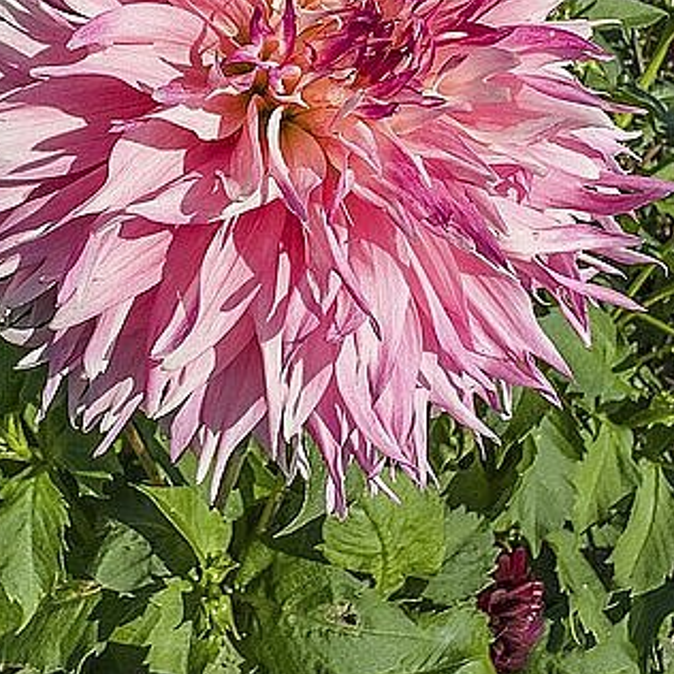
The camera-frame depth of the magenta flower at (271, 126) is 591 millimetres.
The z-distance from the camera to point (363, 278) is 602 millimetres.
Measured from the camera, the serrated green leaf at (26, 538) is 727 millimetres away.
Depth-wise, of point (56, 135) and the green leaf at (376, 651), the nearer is point (56, 135).
